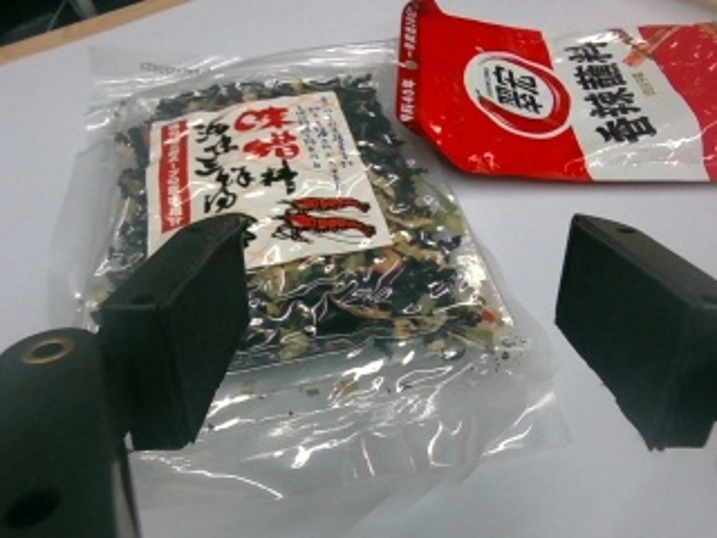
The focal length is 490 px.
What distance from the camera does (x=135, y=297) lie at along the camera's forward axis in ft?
0.25

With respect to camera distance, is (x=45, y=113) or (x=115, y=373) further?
(x=45, y=113)

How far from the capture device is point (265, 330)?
179 millimetres

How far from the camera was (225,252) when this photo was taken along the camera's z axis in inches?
3.81

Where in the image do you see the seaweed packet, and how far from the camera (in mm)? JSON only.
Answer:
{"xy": [292, 236], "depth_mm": 199}

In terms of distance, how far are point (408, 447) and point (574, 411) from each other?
6.3cm

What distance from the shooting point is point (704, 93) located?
0.26 m

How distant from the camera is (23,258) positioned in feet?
0.76

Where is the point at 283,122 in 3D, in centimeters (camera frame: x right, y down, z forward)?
(-3.9, -7.6, 25.3)

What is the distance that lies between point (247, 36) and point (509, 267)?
25.9 cm

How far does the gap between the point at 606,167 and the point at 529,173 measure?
4.2 centimetres

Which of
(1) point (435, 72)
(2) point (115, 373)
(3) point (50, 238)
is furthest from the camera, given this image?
(1) point (435, 72)

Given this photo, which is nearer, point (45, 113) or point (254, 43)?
point (45, 113)

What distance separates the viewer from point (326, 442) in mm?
161

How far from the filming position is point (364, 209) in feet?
0.69

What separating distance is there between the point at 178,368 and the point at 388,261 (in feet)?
0.41

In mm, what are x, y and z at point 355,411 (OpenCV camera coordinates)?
(-1, 48, 165)

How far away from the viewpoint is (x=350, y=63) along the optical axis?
30.3cm
